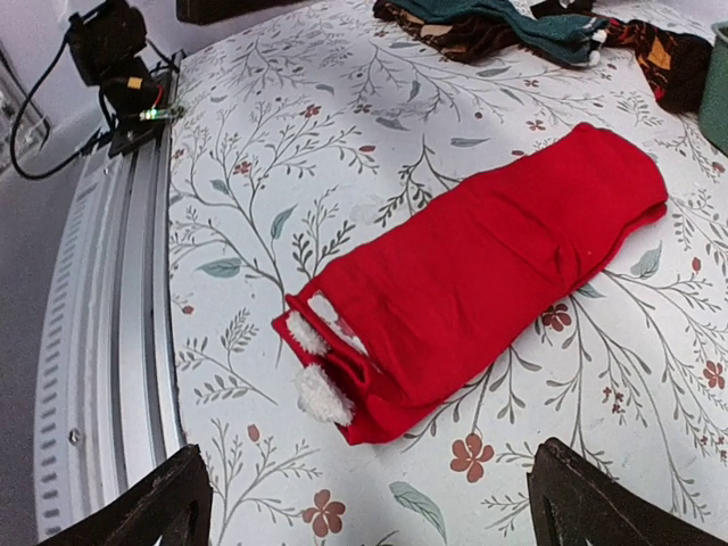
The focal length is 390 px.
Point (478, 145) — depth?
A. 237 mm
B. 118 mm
A.
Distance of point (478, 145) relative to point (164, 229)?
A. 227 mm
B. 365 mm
A.
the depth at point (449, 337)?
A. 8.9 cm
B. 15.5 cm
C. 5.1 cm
B.
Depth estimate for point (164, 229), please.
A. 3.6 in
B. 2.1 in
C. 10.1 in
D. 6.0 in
C.
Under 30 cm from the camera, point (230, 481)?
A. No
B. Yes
B.
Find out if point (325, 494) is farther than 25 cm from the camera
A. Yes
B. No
B.
